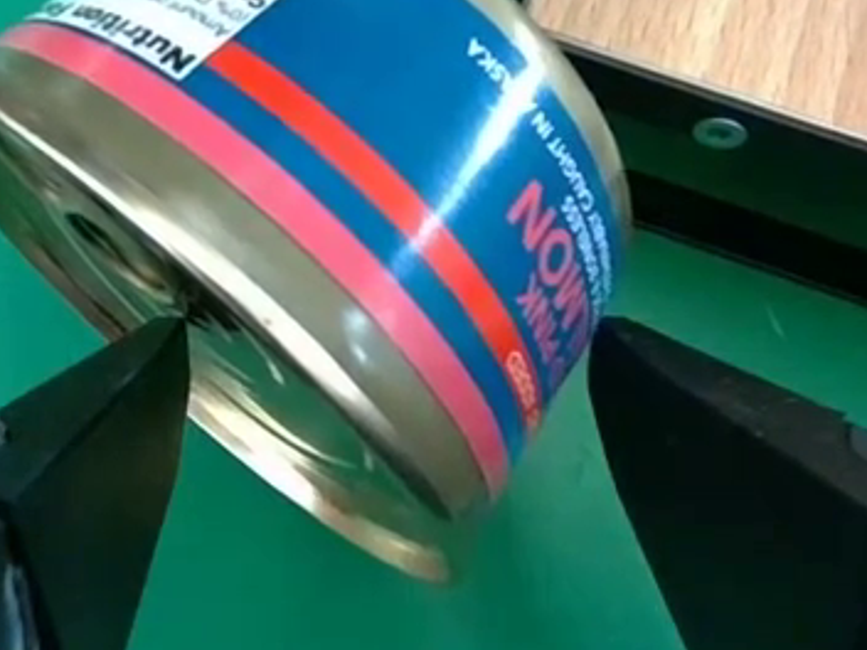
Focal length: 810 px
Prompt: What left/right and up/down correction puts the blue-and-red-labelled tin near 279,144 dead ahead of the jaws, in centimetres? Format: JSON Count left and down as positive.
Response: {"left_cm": 1.4, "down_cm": -3.5}

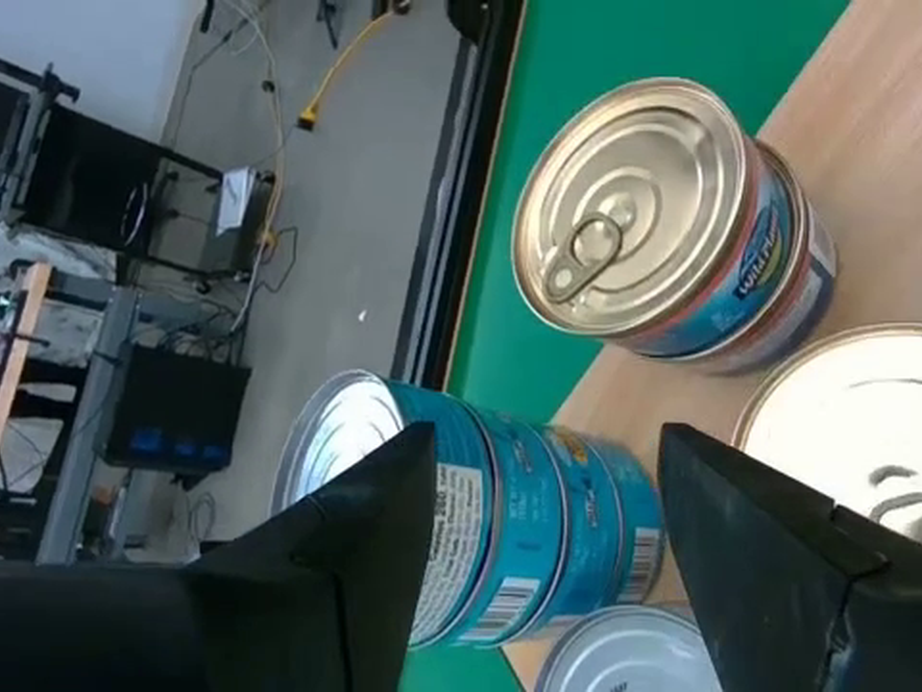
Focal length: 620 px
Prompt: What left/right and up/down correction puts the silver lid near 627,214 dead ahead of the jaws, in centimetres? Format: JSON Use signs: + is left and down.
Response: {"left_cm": -3.2, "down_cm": -3.0}

